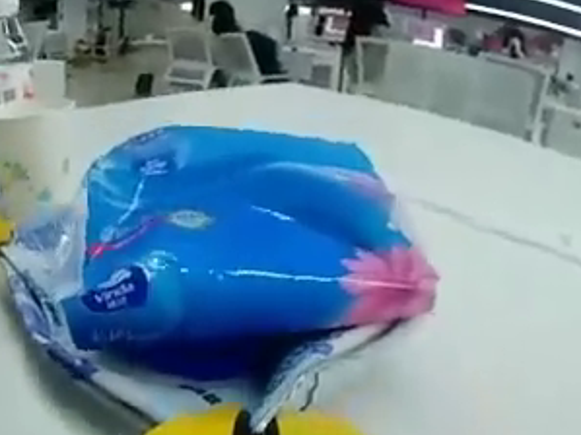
1. Which of point [63, 107] and point [364, 144] is at the front, depth-wise?
Point [63, 107].
2. Estimate, in the real 3D scene, the distance from point [420, 76] to point [14, 393].
1.259 m.
3. Estimate the distance from the camera to point [103, 109].
0.634 m.
4. Compare point [420, 76] with point [480, 395]: which one is closer to the camera?
Point [480, 395].
